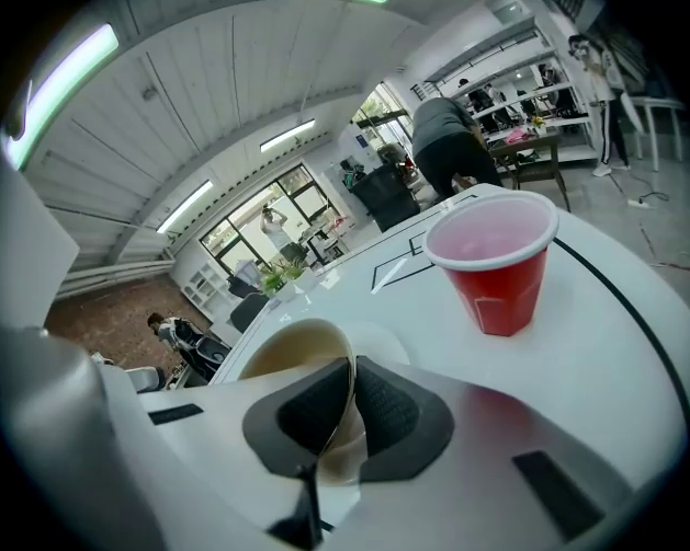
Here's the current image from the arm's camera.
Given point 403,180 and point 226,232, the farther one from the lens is point 226,232.
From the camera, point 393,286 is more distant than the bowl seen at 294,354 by 7cm.
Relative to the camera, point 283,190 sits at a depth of 390cm.
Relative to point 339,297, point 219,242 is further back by 320cm.
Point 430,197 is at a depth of 166cm.
